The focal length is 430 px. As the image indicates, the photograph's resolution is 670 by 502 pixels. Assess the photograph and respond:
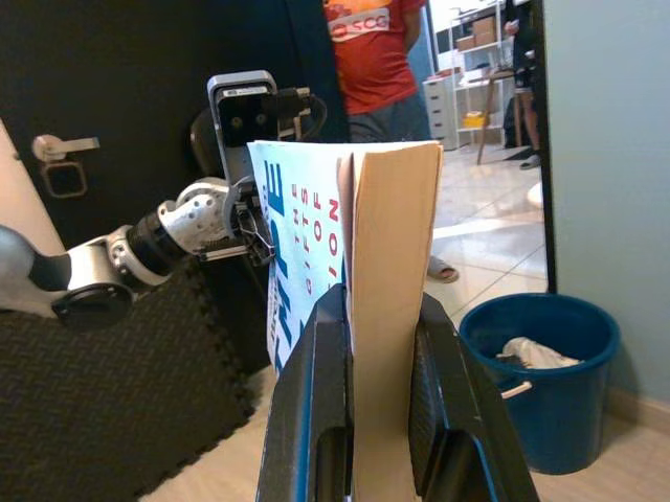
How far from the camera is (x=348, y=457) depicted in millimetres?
65

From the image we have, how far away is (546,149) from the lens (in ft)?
2.90

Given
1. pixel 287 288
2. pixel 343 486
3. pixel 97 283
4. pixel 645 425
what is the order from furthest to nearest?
1. pixel 645 425
2. pixel 97 283
3. pixel 287 288
4. pixel 343 486

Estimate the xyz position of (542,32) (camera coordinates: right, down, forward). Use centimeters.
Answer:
(40.9, -42.1, 82.6)

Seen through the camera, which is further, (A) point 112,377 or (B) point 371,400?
(A) point 112,377

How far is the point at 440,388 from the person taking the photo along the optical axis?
68 millimetres

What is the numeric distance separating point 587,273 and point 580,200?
15.8cm

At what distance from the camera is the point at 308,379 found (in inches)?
2.77

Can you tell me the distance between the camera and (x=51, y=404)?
875mm

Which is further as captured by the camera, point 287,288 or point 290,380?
point 287,288

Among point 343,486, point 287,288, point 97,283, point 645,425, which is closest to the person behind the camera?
point 343,486

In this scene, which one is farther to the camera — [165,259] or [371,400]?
[165,259]

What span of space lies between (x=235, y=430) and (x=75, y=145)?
799 millimetres

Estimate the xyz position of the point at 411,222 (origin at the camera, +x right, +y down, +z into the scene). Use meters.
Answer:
(0.013, -0.004, 0.073)

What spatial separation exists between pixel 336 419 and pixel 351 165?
0.132 feet

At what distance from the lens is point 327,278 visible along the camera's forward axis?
0.405 feet

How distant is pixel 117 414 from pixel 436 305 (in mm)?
1061

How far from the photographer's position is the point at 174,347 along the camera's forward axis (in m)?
0.99

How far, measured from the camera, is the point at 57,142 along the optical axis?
885mm

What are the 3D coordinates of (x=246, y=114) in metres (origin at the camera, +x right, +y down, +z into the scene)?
(-0.062, -0.091, 0.290)

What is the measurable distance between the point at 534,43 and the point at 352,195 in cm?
97.3

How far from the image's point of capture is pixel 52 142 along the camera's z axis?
0.88 meters

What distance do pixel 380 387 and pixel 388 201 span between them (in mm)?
36
